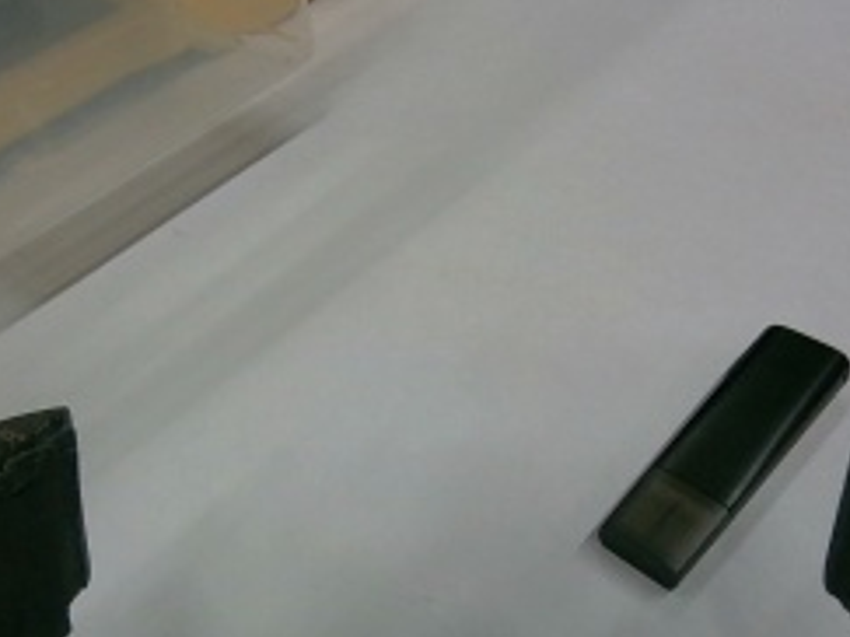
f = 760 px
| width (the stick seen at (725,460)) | 0.7 inches |
